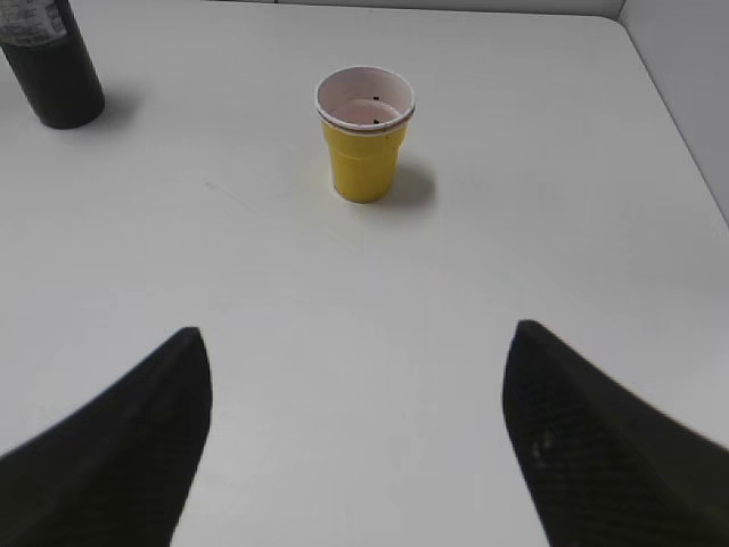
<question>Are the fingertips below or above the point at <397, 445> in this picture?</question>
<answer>above</answer>
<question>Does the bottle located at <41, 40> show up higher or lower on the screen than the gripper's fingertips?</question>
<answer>higher</answer>
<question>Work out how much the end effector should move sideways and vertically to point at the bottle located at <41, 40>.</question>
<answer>9.1 inches left / 1.7 inches up</answer>
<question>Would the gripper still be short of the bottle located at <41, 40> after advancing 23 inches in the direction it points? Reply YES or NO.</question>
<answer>NO</answer>
